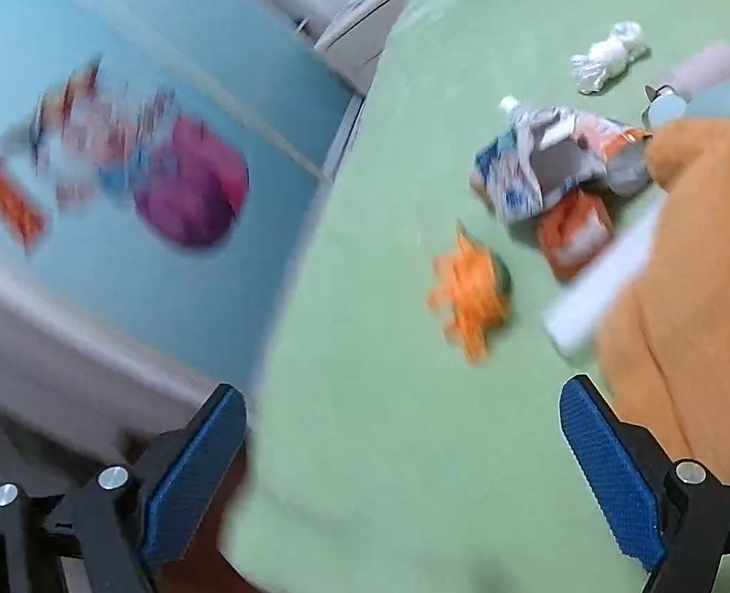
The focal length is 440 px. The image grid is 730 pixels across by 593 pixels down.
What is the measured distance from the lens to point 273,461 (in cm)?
39.6

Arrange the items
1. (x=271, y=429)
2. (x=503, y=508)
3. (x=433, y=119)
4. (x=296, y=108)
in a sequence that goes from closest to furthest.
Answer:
(x=503, y=508)
(x=271, y=429)
(x=433, y=119)
(x=296, y=108)

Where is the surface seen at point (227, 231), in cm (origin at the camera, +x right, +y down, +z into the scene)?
(-43.7, -20.0, 131.9)

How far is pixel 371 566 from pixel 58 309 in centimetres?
102.4

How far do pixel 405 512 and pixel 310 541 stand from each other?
119 millimetres

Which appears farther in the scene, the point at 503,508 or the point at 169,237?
the point at 169,237

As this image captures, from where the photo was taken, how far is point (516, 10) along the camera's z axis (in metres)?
0.514

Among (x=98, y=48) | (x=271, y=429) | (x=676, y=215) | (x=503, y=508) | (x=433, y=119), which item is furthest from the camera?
(x=98, y=48)

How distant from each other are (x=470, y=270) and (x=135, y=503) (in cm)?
25.9

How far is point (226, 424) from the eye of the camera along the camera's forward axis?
10.0 cm

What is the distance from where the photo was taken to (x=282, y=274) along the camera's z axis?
1.441 metres

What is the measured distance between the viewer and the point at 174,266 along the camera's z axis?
117.0 cm

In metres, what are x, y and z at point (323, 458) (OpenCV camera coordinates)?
(-0.036, 0.135, 0.344)

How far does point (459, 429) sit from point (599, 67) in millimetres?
325

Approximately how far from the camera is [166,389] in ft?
3.563

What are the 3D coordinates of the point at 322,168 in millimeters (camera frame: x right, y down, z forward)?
(-174, -507, 1684)

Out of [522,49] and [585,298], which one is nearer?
[585,298]

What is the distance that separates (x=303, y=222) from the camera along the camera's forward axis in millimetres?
1555

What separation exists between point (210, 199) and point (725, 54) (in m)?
1.338

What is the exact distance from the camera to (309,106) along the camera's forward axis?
5.618ft

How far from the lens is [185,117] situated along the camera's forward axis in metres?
1.271

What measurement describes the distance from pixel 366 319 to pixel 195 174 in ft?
3.639

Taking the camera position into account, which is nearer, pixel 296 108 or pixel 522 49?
pixel 522 49
